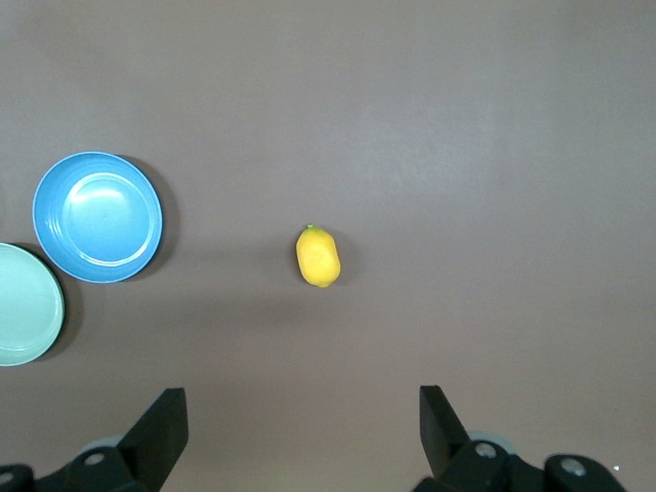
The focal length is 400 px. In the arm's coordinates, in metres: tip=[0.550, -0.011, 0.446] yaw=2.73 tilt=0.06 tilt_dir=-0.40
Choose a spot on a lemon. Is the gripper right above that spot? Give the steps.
Lemon: pixel (320, 265)
Where the gripper would land: (335, 257)
Offset right in the image: about -0.021 m
Offset up in the image: about -0.010 m
Image right, in the arm's axes = (cos(yaw), sin(yaw)) = (cos(2.73), sin(2.73)) = (-0.916, 0.400)
Image up, in the arm's axes = (-sin(yaw), cos(yaw)) = (-0.400, -0.916)
Move = offset right * image right + offset up * image up = -0.021 * (-0.916, 0.400) + (-0.010) * (-0.400, -0.916) = (0.023, 0.001) m
Target = tip + move = (0.550, -0.011) + (0.023, 0.001) = (0.573, -0.010) m
Distance to move = sqrt(0.023^2 + 0.001^2) = 0.023 m
Lined up (within 0.02 m)? 0.023 >= 0.02, so no
